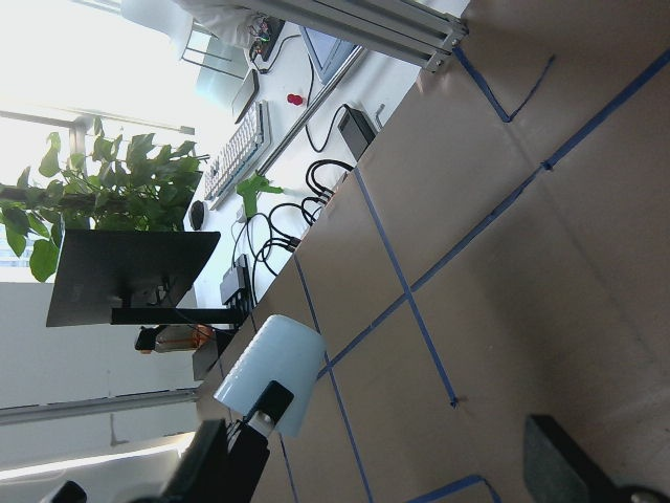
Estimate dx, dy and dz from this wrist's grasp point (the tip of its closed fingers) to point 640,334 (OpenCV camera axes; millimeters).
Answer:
(251, 15, 261)

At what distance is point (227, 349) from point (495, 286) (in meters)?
0.84

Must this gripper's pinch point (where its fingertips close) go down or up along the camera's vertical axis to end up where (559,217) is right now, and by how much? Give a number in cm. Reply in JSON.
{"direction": "up", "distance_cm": 9.2}

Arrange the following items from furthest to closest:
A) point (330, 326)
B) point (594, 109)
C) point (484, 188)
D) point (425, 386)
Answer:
point (330, 326)
point (425, 386)
point (484, 188)
point (594, 109)

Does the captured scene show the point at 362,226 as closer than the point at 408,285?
No

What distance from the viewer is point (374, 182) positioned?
0.74m

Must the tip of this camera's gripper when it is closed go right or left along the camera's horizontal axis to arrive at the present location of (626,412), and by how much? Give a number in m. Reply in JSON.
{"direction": "right", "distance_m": 0.244}

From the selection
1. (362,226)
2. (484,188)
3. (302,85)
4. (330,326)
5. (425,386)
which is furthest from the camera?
(302,85)

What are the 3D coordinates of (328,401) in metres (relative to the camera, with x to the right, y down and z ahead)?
(-0.015, 0.256, 0.830)

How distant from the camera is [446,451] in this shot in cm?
60.3

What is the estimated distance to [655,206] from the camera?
415 mm

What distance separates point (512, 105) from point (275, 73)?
80.6 cm

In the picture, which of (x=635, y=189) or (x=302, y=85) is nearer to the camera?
(x=635, y=189)

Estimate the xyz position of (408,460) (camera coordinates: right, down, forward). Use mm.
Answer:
(97, 283, 659)

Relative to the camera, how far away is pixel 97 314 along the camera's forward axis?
1259 mm

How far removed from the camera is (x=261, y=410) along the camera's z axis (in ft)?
1.26

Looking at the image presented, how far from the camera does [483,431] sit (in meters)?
0.56

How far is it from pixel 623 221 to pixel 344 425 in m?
0.53

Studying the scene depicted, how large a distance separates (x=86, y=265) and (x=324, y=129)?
587 mm

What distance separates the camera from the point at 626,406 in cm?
42.9

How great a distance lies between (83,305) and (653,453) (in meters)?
1.19

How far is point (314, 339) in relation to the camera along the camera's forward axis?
1.480 feet

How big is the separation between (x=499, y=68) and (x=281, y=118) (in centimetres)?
70.7

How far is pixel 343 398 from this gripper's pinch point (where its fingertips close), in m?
0.66

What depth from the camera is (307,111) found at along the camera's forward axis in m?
0.93

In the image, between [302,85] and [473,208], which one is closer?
[473,208]

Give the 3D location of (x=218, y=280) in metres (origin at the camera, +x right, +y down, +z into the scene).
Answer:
(-0.364, 0.088, 1.489)
